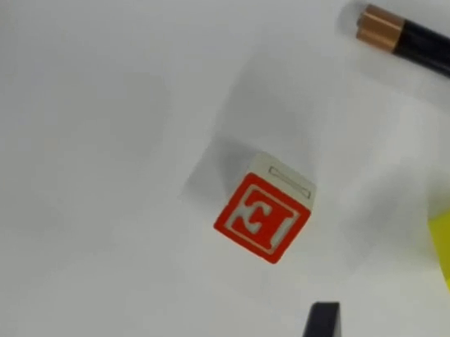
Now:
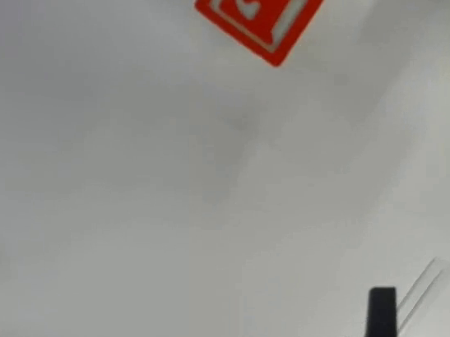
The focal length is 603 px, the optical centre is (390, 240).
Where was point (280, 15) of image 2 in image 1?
[276, 230]
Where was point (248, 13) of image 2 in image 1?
[253, 230]
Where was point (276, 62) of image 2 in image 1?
[274, 261]
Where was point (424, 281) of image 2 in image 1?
out of view
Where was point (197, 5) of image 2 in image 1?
[215, 225]
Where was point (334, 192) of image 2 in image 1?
out of view
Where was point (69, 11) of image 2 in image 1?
[117, 216]
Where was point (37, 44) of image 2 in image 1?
[92, 239]
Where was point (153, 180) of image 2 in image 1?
[177, 333]
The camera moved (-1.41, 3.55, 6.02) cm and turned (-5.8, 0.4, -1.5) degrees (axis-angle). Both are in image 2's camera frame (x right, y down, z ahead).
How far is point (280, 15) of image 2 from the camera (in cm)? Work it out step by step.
Same point in image 1: (276, 230)
Lens distortion: small
With the camera's turn undone = (276, 230) rotated by (5.8, -0.4, 1.5) degrees = (272, 166)
Disparity in y = 166 − 15 = 151 px
Pixels from centre = 166 − 240 = -74 px
Depth = (focal length × move down − pixels from centre × move ahead) ÷ disparity = (603 × 3.55 − (-74) × 6.02) ÷ 151 = (2140.65 − (-445.48)) ÷ 151 = 2586.13 ÷ 151 = 17.1 cm
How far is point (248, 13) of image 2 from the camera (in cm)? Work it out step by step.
Same point in image 1: (253, 230)
Lens distortion: small
With the camera's turn undone = (253, 230) rotated by (5.8, -0.4, 1.5) degrees = (249, 165)
Disparity in y = 165 − 13 = 152 px
Pixels from centre = 165 − 240 = -75 px
Depth = (focal length × move down − pixels from centre × move ahead) ÷ disparity = (603 × 3.55 − (-75) × 6.02) ÷ 152 = (2140.65 − (-451.5)) ÷ 152 = 2592.15 ÷ 152 = 17.1 cm
